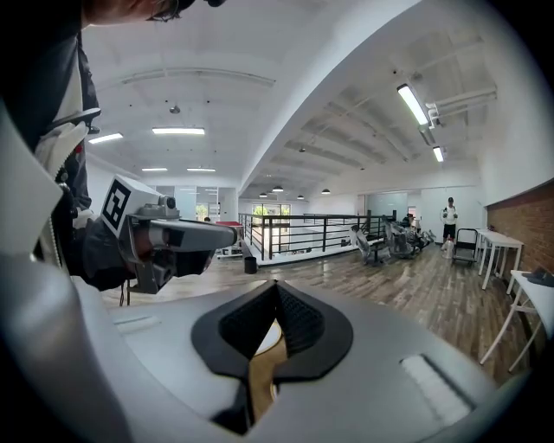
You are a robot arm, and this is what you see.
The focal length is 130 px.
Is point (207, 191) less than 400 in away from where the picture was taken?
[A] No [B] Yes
B
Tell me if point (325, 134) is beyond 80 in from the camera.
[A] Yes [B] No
A
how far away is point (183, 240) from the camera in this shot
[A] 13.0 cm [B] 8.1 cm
A
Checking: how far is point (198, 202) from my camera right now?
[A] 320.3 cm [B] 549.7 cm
B
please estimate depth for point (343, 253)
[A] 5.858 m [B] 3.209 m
B
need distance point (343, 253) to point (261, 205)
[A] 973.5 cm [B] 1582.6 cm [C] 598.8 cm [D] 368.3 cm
D
